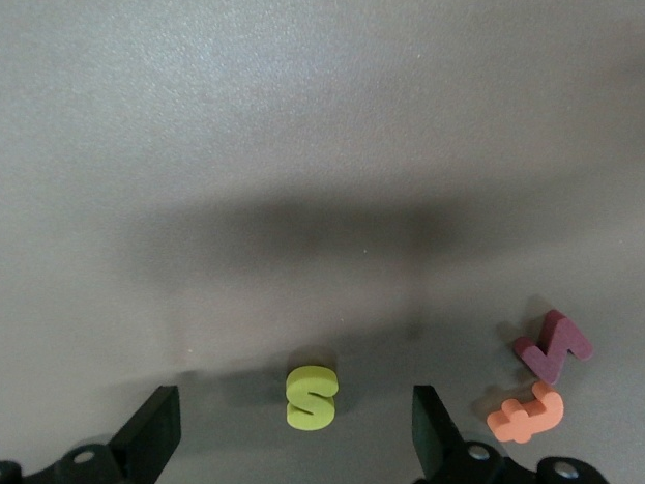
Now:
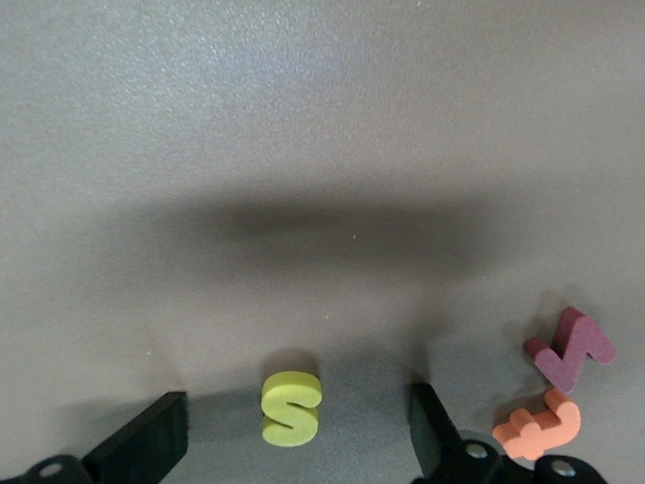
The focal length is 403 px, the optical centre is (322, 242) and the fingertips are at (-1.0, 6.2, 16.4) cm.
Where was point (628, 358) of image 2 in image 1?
[605, 354]
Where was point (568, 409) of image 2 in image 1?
[553, 399]
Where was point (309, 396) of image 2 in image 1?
[327, 387]
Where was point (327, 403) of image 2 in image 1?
[342, 393]
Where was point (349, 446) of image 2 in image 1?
[361, 431]
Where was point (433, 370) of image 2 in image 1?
[434, 365]
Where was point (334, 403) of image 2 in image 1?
[348, 393]
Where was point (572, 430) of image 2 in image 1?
[556, 417]
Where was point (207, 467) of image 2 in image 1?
[240, 442]
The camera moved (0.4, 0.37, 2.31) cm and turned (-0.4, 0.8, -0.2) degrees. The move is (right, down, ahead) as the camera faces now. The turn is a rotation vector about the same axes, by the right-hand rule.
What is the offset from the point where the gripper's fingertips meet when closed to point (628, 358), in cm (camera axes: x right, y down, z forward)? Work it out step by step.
In image 1: (605, 354)
Lens distortion: small
Without the rotation = (605, 354) rotated by (0.4, -0.8, 0.2) degrees = (596, 351)
Parallax in x = 596 - 628 = -32 px
Pixels from centre = 596 - 322 = 274 px
Depth = (focal length * move right - pixels from centre * move ahead) / parallax = (403 * 0.4 - 274 * 2.31) / (-32) = (161.2 - 632.94) / (-32) = -471.74 / (-32) = 14.7 cm
Right of the camera: about 11.3 cm
Down from the camera: about 4.3 cm
Offset = (right, down, depth) - fingertips = (11.3, 4.3, 14.7) - (-1.0, 6.2, 16.4) = (12.3, -1.9, -1.7) cm
Would the fingertips close on that exact spot? no
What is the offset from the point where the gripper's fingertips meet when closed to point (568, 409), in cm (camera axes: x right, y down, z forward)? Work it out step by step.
In image 1: (553, 399)
Lens distortion: small
Without the rotation = (553, 399) rotated by (0.4, -0.8, 0.2) degrees = (544, 395)
Parallax in x = 544 - 568 = -24 px
Pixels from centre = 544 - 322 = 222 px
Depth = (focal length * move right - pixels from centre * move ahead) / parallax = (403 * 0.4 - 222 * 2.31) / (-24) = (161.2 - 512.82) / (-24) = -351.62 / (-24) = 14.7 cm
Right of the camera: about 9.1 cm
Down from the camera: about 6.2 cm
Offset = (right, down, depth) - fingertips = (9.1, 6.2, 14.7) - (-1.0, 6.2, 16.4) = (10.1, 0.0, -1.7) cm
Would the fingertips close on that exact spot? no
